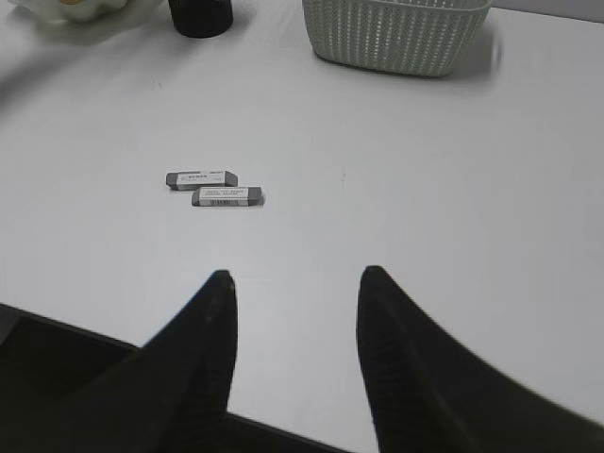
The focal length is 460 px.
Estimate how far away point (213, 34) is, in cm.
57.3
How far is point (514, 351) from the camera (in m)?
0.338
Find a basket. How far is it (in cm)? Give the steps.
Pixel: (406, 37)
Edge pixels: (310, 38), (471, 38)
Size in the image = 471 - 310 = 161 px
Actual size ≈ 17.2 cm
Distance = focal length * actual size / size in the image = 460 * 17.2 / 161 = 49.1 cm
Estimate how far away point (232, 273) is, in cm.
37.9
